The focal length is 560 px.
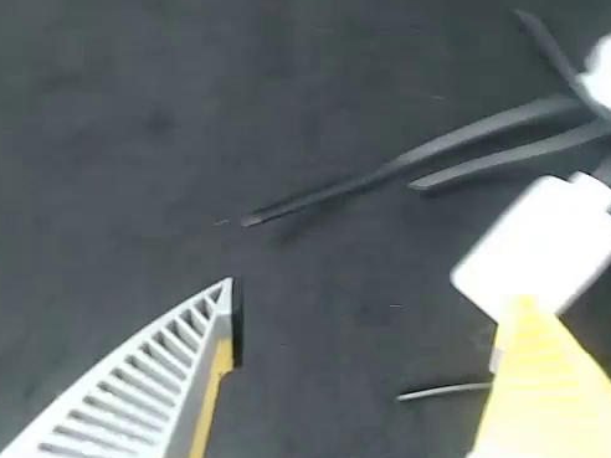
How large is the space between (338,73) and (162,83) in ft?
0.248

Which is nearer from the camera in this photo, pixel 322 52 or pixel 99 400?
pixel 99 400

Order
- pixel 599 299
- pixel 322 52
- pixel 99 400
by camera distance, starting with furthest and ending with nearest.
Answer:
pixel 322 52
pixel 599 299
pixel 99 400

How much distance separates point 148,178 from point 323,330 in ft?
0.316

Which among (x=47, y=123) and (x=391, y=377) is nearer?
(x=391, y=377)

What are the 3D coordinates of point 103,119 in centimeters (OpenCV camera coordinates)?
(-8.8, -4.8, 24.0)

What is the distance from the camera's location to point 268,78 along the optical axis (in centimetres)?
23.0

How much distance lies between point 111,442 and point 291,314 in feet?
0.463

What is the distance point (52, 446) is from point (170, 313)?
1.44 inches

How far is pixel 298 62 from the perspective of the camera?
22.9cm

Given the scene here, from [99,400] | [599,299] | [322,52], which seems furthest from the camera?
[322,52]

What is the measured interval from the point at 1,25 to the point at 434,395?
0.246 metres

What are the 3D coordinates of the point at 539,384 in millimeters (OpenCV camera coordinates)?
(39, 26, 99)

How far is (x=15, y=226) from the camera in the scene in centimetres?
24.3

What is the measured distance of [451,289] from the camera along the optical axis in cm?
21.3

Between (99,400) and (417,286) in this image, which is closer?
(99,400)

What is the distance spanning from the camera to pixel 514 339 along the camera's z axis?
112 millimetres

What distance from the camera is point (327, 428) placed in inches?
8.50

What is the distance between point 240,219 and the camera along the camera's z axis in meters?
0.227

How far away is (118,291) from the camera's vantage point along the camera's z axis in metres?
0.233

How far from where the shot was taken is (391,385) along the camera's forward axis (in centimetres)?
21.4

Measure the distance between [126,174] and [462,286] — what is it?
0.143m

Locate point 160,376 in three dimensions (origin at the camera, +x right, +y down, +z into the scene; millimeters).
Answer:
(-25, 25, 97)
